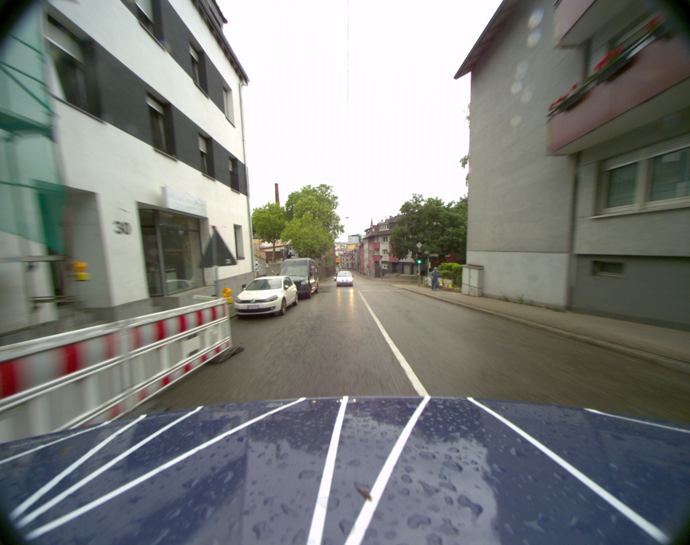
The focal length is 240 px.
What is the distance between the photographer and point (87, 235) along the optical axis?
17.3 feet

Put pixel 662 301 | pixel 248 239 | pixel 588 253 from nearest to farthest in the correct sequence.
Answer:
pixel 662 301 → pixel 588 253 → pixel 248 239

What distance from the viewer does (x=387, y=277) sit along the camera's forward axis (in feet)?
144

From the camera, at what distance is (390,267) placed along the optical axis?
164 ft

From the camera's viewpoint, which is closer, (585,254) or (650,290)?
(650,290)

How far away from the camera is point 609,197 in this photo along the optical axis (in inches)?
240

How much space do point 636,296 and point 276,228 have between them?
53.2 meters

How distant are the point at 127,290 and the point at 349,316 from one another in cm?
640

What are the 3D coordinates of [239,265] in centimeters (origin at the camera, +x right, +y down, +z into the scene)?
(-537, -48, 1222)

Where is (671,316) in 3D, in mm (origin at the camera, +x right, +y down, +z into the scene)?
(6571, 838, 4899)

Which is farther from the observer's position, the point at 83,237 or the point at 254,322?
the point at 254,322

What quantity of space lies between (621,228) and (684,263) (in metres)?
1.32

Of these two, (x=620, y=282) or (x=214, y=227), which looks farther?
(x=214, y=227)

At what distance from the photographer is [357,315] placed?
30.1 ft

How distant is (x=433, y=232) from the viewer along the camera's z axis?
108 feet

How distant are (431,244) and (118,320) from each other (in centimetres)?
3155

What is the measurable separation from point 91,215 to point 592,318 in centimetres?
1238

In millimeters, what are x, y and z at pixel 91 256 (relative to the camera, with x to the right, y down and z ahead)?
(-5631, -408, 5348)

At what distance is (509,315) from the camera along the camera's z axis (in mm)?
7681

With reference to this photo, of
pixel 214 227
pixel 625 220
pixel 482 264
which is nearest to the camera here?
pixel 625 220

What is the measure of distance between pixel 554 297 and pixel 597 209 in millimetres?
2717

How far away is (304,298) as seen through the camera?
14528mm

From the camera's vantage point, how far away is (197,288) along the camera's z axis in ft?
31.9
